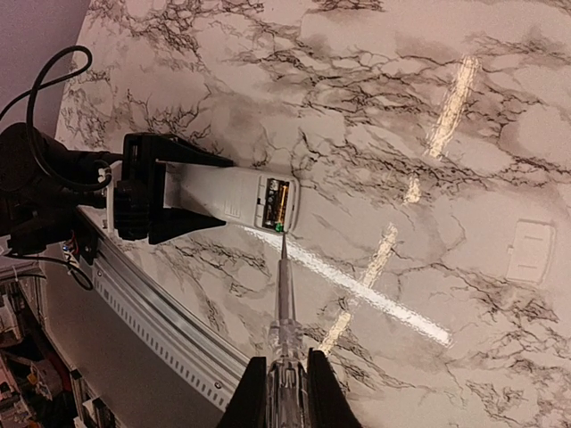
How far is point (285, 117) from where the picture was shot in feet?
0.889

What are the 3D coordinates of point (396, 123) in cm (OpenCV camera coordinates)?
(9.4, -7.1, 22.7)

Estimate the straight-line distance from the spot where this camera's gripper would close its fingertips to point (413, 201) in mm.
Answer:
182

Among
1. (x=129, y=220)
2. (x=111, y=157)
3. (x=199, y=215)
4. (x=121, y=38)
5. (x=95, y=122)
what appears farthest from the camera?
(x=95, y=122)

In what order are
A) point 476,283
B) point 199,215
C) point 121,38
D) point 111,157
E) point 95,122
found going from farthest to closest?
point 95,122 > point 121,38 > point 199,215 > point 111,157 > point 476,283

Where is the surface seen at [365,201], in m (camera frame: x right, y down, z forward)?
(0.072, -0.009, 0.248)

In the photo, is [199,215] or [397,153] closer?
[397,153]

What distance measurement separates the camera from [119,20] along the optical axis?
1.232 feet

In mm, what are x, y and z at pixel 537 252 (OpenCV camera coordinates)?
(206, 32, 183)

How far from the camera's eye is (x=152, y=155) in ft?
0.829

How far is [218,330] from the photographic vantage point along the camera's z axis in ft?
1.135

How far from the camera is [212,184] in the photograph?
0.973 feet

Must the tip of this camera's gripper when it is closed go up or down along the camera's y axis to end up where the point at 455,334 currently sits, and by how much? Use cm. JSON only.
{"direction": "down", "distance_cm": 5.5}

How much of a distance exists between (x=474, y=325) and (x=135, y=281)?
16.79 inches

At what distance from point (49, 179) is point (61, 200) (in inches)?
2.03

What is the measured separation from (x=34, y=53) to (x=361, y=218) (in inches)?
25.96

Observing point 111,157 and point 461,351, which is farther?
point 111,157

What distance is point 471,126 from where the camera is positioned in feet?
0.653

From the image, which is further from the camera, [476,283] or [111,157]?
[111,157]

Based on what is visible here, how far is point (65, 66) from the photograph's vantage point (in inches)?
18.45

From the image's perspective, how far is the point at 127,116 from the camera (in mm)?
378

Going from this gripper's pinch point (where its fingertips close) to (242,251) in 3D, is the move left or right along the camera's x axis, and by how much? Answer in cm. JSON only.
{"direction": "left", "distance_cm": 3.9}

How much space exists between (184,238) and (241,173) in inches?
4.81

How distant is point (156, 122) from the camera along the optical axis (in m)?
0.350

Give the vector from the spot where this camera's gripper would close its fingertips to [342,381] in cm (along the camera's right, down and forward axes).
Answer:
(6.3, 12.2, 18.4)

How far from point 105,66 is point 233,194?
0.333 meters

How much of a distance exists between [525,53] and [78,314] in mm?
815
